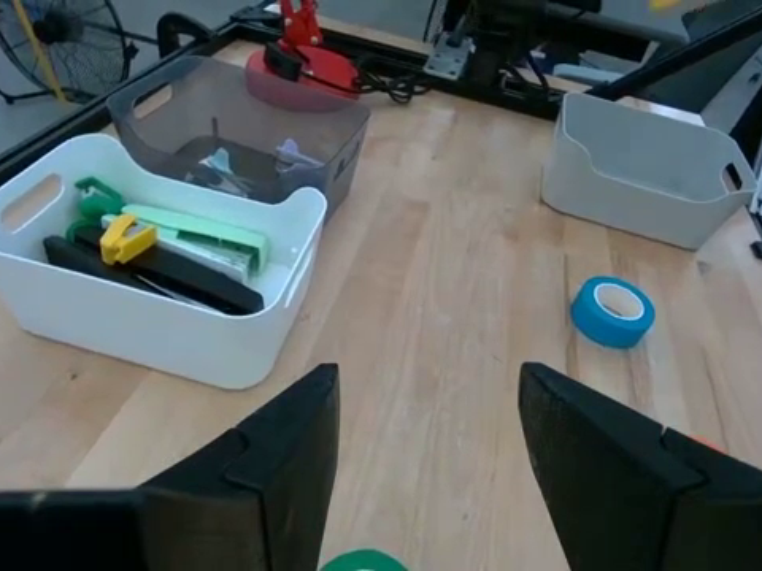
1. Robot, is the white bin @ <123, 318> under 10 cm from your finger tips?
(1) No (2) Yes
1
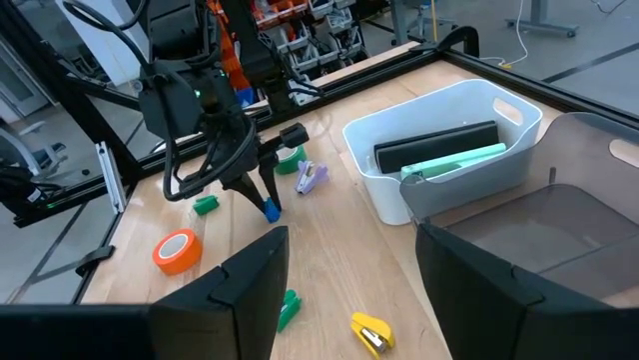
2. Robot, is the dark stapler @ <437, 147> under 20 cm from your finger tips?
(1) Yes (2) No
2
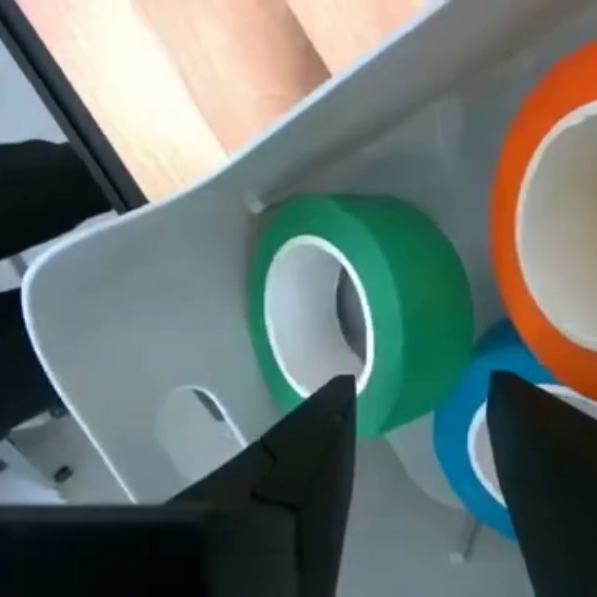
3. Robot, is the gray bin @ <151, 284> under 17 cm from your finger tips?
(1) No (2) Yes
2
